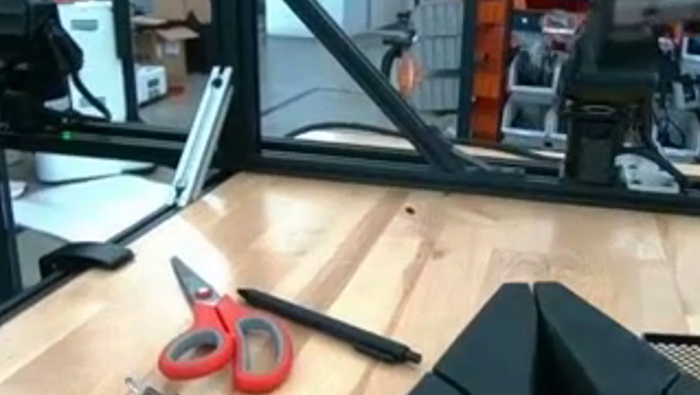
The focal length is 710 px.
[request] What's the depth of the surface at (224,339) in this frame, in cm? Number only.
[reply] 42.0
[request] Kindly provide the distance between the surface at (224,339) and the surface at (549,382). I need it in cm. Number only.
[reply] 35.4
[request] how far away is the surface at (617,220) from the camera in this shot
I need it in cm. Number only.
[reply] 62.0
